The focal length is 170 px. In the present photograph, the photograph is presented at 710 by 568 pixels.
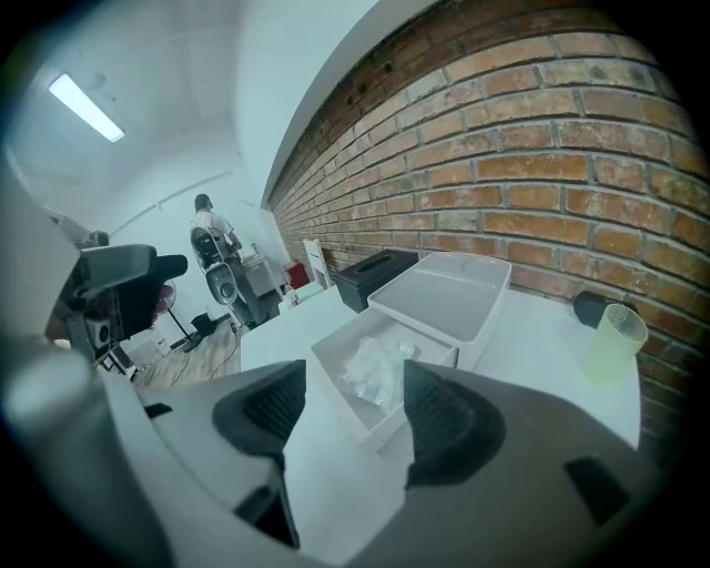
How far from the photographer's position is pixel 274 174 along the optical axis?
1128 mm

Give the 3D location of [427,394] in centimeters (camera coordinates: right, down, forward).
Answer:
(3.6, 5.7, 7.1)

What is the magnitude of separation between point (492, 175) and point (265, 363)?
2.098 ft

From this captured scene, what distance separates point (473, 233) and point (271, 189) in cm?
187.0

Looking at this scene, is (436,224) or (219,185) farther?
(219,185)

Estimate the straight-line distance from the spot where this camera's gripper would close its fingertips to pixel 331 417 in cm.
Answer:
17.6

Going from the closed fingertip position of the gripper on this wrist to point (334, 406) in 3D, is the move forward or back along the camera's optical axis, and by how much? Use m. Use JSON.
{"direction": "forward", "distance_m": 0.111}

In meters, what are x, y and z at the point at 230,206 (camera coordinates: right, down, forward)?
(-1.840, -1.102, 2.011)

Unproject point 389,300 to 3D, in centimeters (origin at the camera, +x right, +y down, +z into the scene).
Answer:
(6.3, 3.3, 29.5)

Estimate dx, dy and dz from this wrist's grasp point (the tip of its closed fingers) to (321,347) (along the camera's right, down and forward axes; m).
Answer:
(-0.050, 0.058, 0.159)

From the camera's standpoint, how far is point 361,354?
9.81 inches

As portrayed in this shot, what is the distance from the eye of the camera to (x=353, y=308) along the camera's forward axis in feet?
1.403

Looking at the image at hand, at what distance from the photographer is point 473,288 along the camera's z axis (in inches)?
9.75

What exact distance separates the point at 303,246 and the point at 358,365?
1.562 metres

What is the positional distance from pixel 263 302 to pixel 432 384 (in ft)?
9.569

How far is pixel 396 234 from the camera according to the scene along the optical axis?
0.568m

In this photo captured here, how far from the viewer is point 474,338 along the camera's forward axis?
169 millimetres

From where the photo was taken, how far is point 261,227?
2310 mm

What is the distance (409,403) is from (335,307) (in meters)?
0.399

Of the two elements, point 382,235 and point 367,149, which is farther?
point 382,235

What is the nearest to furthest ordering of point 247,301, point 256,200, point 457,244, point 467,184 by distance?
1. point 467,184
2. point 457,244
3. point 247,301
4. point 256,200

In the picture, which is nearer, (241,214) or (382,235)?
(382,235)

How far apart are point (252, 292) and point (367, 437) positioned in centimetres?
212.0

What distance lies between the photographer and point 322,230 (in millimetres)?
1064

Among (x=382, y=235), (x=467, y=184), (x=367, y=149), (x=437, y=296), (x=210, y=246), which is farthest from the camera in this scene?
(x=210, y=246)

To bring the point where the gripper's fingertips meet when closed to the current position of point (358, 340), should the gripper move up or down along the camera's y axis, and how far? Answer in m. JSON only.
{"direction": "down", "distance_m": 0.056}

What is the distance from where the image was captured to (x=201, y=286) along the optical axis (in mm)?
2001
